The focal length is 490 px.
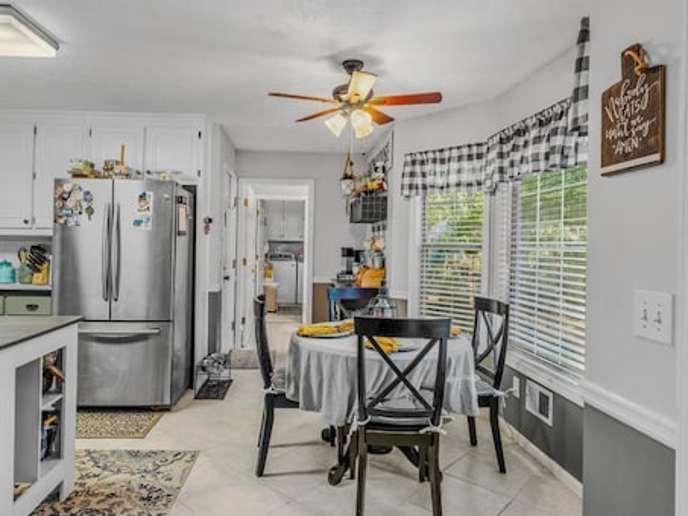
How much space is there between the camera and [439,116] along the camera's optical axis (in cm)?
418

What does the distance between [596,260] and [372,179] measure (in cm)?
338

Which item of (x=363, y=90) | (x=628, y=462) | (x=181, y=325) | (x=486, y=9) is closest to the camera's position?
(x=628, y=462)

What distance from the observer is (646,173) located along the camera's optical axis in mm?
1196

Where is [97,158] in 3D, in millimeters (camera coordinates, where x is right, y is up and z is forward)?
(-2178, 881, 4116)

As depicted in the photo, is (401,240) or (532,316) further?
(401,240)

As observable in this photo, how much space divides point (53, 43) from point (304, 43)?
56.2 inches

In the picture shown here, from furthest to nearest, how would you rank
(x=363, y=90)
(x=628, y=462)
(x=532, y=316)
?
1. (x=532, y=316)
2. (x=363, y=90)
3. (x=628, y=462)

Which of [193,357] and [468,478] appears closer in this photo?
[468,478]

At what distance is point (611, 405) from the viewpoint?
1320 mm

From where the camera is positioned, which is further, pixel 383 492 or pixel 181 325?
pixel 181 325

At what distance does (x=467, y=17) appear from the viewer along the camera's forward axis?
241 centimetres

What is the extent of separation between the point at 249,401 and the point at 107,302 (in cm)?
139

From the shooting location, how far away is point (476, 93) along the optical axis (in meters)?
3.64

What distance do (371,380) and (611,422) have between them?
1.32 m

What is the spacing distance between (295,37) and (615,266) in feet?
6.70

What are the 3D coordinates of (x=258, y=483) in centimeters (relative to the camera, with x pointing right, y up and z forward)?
(-47, -122, 267)

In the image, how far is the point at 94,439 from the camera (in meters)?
3.15

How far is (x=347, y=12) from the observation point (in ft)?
7.68

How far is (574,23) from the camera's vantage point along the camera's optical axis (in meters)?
2.49

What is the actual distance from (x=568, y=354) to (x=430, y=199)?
6.05 feet

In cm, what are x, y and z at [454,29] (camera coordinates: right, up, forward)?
(58, 121, 255)

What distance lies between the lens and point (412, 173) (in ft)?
14.1
